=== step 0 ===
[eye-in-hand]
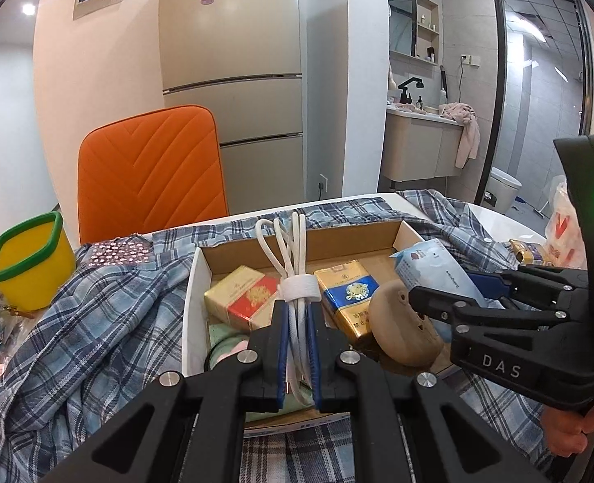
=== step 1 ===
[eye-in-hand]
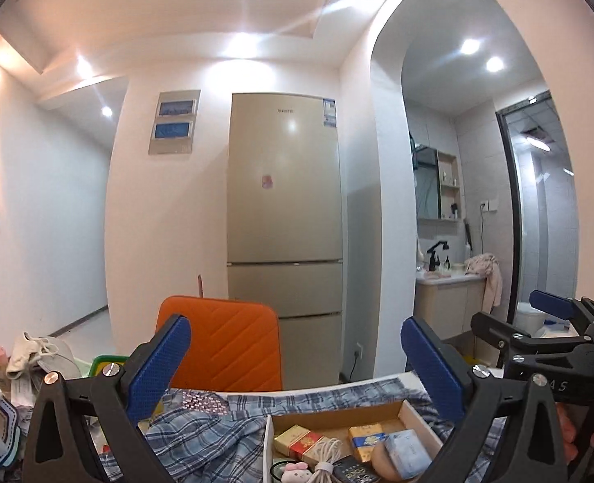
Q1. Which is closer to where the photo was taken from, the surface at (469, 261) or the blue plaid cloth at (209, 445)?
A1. blue plaid cloth at (209, 445)

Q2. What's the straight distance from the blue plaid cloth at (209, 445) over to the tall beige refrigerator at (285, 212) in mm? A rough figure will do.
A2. 929

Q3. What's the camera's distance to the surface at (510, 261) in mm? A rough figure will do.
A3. 1440

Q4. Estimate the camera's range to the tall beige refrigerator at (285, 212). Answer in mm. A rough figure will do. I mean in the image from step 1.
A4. 1085

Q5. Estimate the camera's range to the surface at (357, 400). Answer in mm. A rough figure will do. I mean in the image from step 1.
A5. 422

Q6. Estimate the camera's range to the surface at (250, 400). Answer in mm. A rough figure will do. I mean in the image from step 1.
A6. 423

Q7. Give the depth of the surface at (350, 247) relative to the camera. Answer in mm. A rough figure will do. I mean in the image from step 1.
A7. 1661

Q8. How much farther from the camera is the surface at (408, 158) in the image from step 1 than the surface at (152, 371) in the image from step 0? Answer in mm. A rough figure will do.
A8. 1152

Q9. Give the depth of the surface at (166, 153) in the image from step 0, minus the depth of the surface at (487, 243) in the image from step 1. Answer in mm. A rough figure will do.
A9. -1292

